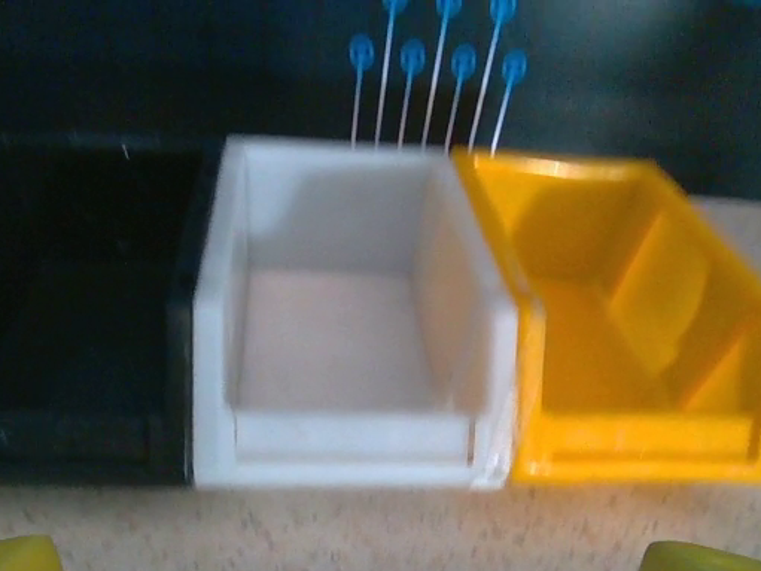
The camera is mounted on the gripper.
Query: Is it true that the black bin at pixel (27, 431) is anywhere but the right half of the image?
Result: yes
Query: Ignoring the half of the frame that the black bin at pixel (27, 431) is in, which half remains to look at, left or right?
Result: right
